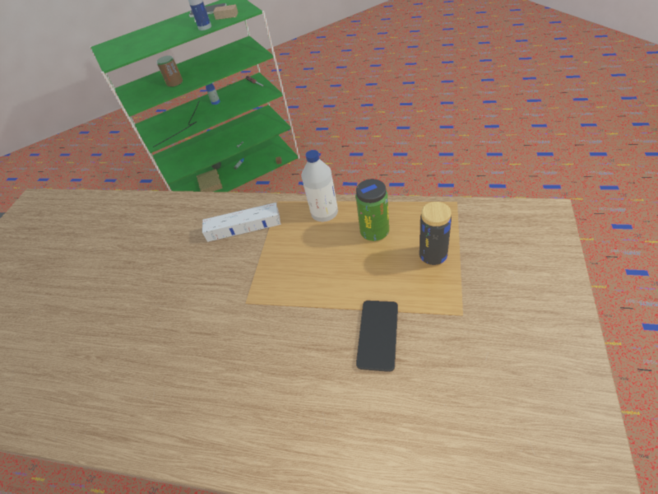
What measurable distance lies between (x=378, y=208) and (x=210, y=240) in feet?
1.449

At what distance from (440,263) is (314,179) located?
33.4cm

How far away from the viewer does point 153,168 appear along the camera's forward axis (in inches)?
99.67

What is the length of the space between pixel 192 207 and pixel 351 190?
1.114 metres

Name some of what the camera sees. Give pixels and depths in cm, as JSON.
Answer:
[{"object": "jar", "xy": [434, 233], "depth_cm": 85.4}, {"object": "box", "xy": [241, 222], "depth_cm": 105.8}, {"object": "phone", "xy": [377, 336], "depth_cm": 84.0}]

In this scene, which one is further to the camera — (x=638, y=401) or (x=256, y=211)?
(x=638, y=401)

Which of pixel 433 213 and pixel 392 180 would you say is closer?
pixel 433 213

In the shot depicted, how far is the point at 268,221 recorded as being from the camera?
1.068 meters

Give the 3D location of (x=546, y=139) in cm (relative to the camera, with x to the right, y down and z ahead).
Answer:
(111.4, -55.0, 220.2)

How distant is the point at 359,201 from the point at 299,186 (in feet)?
4.440

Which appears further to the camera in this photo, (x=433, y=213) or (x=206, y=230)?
(x=206, y=230)

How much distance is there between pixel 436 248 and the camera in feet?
2.915

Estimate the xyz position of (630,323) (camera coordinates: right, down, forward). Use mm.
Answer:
(1065, 272, 1519)

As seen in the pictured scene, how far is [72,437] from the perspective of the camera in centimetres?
80.8

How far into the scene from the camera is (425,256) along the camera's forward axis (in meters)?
0.922

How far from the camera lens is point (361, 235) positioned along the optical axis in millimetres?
1014

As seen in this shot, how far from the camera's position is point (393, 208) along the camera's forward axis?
3.496 feet

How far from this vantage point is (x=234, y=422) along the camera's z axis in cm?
78.2
